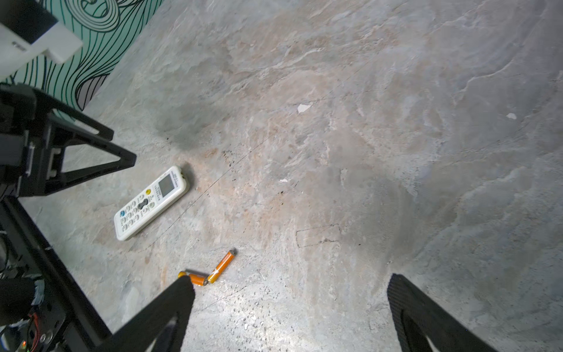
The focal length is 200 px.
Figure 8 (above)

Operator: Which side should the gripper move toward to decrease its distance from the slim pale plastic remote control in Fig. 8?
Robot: Left
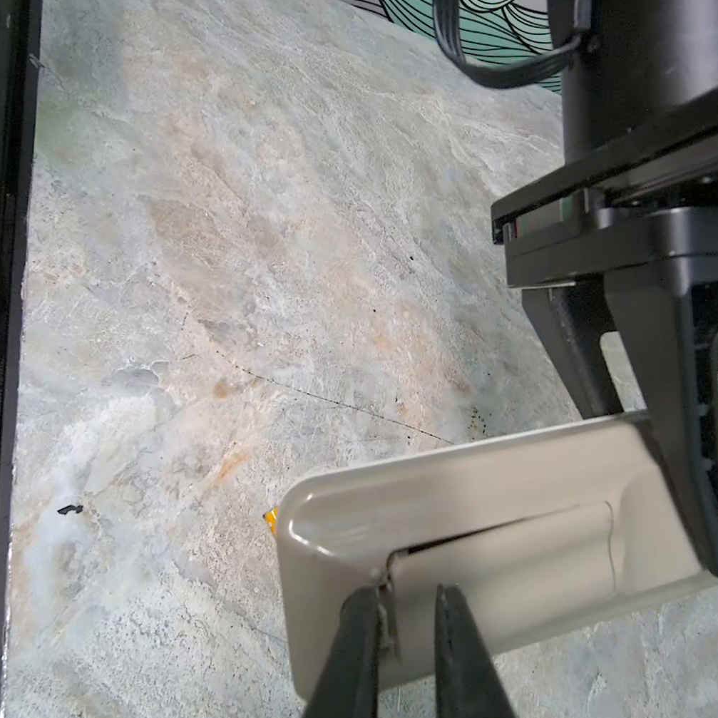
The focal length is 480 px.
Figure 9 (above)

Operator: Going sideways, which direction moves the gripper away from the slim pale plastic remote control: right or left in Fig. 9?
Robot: Left
